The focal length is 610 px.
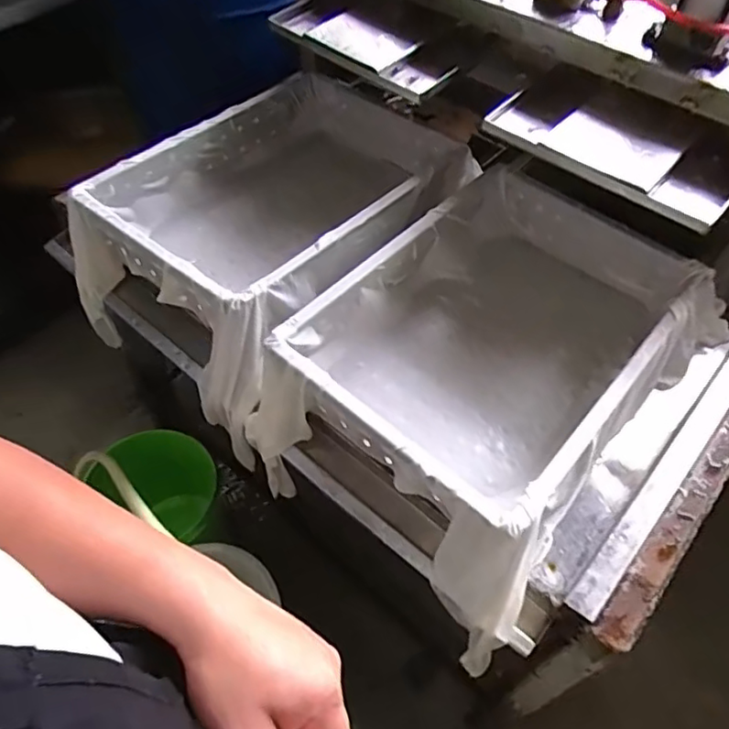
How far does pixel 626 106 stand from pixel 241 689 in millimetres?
931

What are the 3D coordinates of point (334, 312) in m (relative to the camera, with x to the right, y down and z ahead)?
(-0.039, -0.068, 0.798)

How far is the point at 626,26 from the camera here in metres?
0.843

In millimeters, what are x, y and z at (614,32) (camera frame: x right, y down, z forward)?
(352, -466, 856)

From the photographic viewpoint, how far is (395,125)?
3.604ft

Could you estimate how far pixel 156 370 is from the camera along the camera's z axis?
1.459 m

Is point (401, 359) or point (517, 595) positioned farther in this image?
point (401, 359)

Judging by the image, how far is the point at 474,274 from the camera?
0.967 metres

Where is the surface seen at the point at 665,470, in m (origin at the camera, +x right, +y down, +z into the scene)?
(0.369, 0.130, 0.747)

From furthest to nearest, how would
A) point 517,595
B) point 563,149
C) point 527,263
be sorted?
point 527,263 → point 563,149 → point 517,595

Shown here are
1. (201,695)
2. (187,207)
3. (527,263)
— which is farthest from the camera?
(187,207)

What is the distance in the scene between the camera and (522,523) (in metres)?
0.596

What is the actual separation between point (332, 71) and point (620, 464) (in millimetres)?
817

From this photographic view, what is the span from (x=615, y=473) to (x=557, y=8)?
656mm

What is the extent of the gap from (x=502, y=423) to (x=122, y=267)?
618 mm

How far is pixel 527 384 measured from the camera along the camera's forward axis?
830 mm

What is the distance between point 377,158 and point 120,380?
1.107 metres

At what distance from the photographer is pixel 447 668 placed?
4.190 feet

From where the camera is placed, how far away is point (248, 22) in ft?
4.764

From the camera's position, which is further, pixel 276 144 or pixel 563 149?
pixel 276 144

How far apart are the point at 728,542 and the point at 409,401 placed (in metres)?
1.396

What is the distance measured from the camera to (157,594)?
1.240ft

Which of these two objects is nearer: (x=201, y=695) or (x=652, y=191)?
(x=201, y=695)
